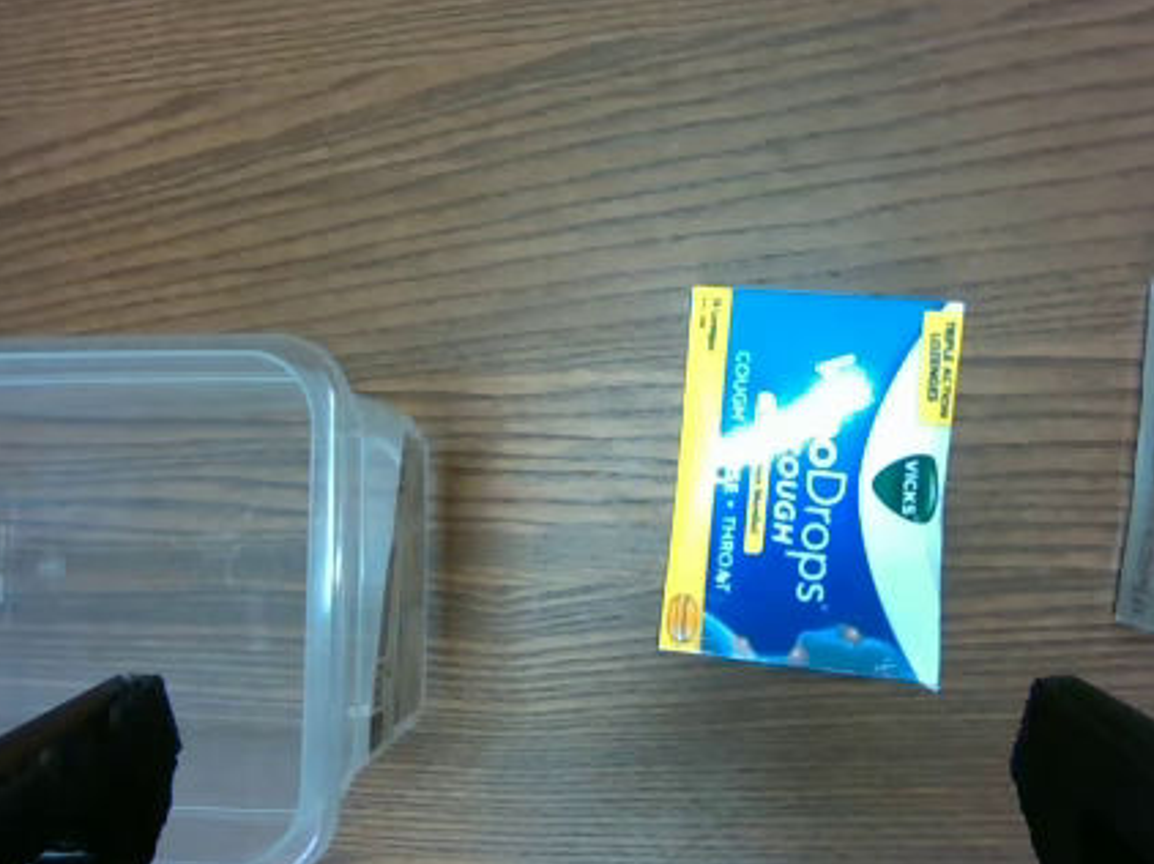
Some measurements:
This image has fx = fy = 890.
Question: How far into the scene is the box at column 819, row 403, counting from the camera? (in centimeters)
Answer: The depth is 26.5 centimeters.

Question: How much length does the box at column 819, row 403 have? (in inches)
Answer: Best guess, 4.3 inches.

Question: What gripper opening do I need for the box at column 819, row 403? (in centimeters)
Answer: I'd put it at 7.7 centimeters.

